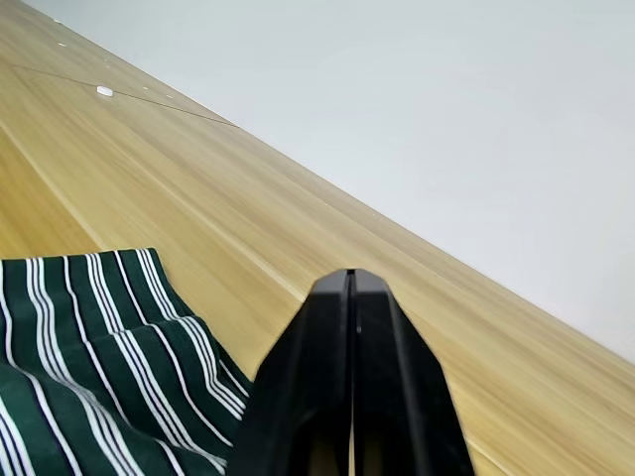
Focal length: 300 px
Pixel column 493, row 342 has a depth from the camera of 40.4cm.
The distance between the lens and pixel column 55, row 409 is 13.5cm.
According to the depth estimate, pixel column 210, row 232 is 34.2cm from the camera.
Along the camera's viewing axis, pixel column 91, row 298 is 20.2cm out.
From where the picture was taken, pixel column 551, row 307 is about 57.3cm away.
